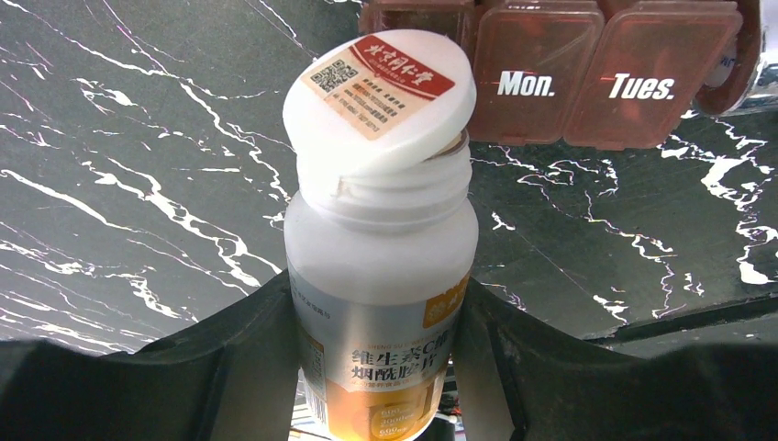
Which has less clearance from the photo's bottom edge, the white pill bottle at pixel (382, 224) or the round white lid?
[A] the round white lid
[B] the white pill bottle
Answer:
[B]
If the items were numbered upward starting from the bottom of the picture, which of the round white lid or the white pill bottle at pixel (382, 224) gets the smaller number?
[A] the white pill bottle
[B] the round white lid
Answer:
[A]
